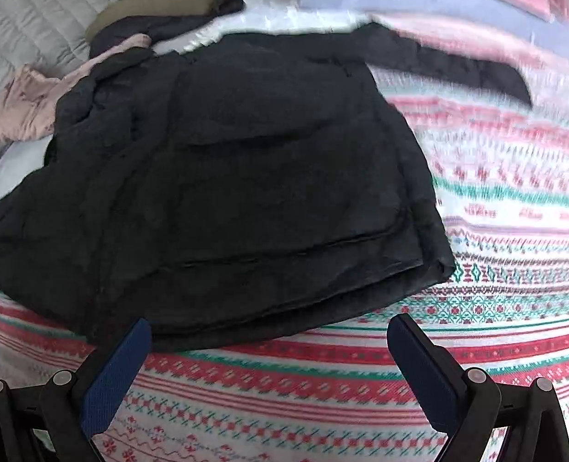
(1) Who's closer to the camera, the point at column 326, row 50 or the point at column 45, row 140? Reply in plain English.
Solution: That's the point at column 326, row 50.
(2) Who's closer to the camera, the point at column 477, row 130 or the point at column 288, row 54? Reply in plain English.
Solution: That's the point at column 477, row 130.
(3) Who's closer to the camera, the point at column 181, row 455 or the point at column 254, row 55? Reply in plain English.
Solution: That's the point at column 181, row 455.
(4) From this vantage point, how far off is the point at column 236, row 402 in cm? Reply in plain English.
Solution: Approximately 15.9 cm.
